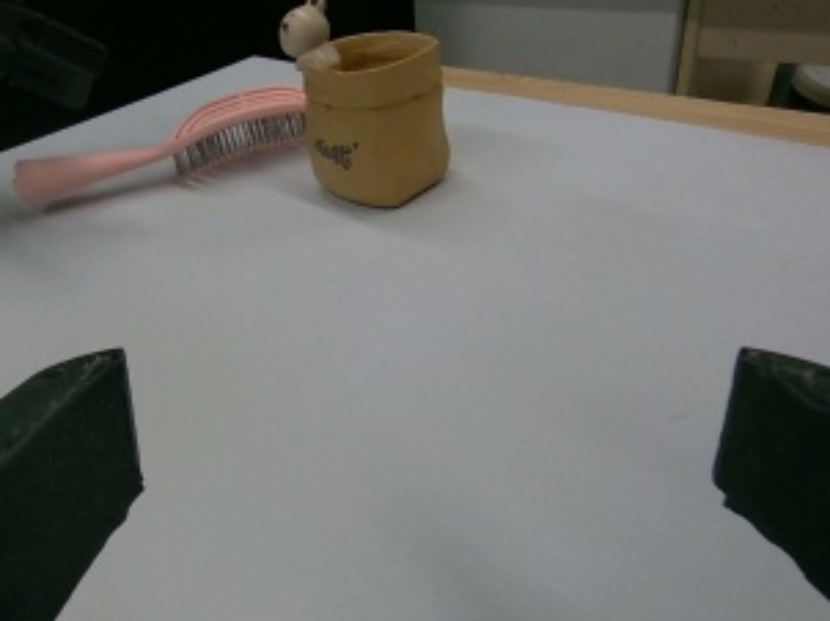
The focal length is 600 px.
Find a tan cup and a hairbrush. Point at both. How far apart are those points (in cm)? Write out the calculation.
Tan cup: pixel (377, 138), depth ≈ 31.3 cm
Hairbrush: pixel (248, 122), depth ≈ 42.3 cm
Offset across the image ≈ 10.2 cm
Depth offset = 42.3 - 31.3 = 11.0 cm
Straight-line distance = √(offset across the image² + depth offset²) = √(10.2² + 11.0²) = 15.0 cm
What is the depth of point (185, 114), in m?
0.552
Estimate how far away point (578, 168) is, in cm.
34.2
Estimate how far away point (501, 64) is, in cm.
156.7
